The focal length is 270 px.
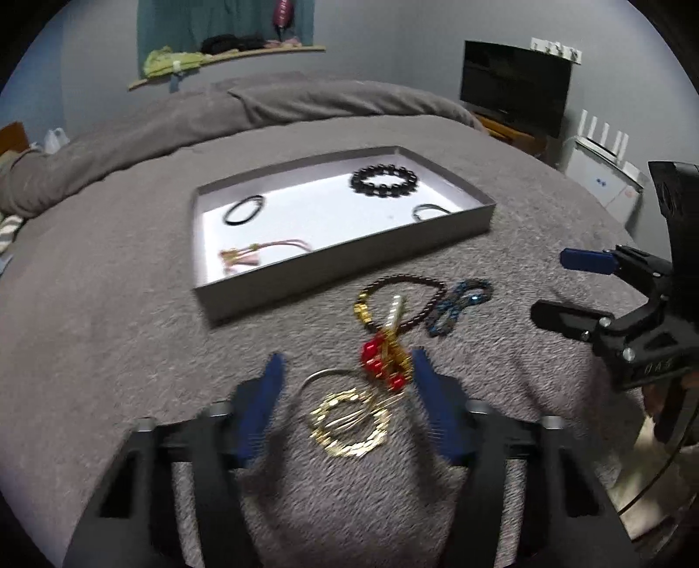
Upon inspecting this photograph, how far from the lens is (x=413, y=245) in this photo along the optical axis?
0.729ft

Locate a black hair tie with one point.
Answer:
(244, 209)

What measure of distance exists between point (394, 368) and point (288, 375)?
6.2 cm

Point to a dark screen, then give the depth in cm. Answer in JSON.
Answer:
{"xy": [516, 88], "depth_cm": 90.9}

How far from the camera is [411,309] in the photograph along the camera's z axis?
18.8cm

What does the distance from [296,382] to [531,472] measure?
0.129 meters

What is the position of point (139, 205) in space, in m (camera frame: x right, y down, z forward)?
(-0.351, -0.140, 0.334)

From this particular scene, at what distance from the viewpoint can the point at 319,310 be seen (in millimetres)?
186

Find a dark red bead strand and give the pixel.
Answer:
(419, 301)

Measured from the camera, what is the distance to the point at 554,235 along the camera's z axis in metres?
0.259

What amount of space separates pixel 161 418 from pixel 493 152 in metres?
0.695

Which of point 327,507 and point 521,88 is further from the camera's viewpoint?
point 521,88

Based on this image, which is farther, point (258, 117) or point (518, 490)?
point (258, 117)

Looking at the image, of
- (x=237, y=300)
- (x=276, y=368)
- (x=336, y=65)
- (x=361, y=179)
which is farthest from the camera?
(x=336, y=65)

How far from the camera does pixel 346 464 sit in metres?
0.113

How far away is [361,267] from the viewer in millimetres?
209

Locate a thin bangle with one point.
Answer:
[430,211]

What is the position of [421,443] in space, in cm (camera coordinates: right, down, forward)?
(3.8, 8.1, 12.0)

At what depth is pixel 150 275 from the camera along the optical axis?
0.717 ft

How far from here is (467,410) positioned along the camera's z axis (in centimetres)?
7.4

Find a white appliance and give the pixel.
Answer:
(607, 174)

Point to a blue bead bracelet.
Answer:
[459,306]
